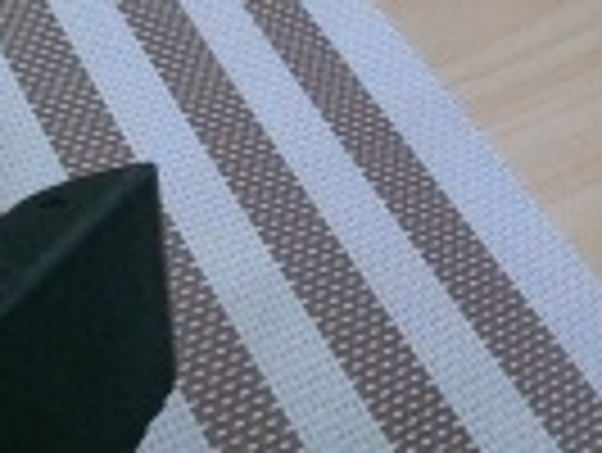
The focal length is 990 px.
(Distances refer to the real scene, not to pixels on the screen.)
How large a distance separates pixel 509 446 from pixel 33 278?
9.5 centimetres

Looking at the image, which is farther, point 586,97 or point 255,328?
point 586,97

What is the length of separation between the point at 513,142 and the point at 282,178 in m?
0.046

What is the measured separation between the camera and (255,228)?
17.1 cm

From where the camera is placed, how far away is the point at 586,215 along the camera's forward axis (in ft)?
0.588

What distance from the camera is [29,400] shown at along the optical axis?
0.247 ft

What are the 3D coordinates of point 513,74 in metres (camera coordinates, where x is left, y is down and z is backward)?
(-0.044, -0.032, -0.200)

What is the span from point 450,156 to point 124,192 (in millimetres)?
105

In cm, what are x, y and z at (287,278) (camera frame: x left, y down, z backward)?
(0.1, 0.8, -16.5)

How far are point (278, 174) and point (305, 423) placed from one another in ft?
0.154

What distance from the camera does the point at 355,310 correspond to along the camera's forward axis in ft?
0.534

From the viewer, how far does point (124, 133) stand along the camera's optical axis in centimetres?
18.0

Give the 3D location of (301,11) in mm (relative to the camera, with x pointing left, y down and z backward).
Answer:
(0, -44, -204)

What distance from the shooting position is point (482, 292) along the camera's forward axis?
0.167 meters

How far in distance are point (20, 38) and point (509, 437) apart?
114 mm

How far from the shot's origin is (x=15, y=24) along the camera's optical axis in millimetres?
193

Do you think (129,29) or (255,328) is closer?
(255,328)

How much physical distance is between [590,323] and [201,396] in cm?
6.5

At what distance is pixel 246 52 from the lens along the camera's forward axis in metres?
0.195

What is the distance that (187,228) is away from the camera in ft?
0.556
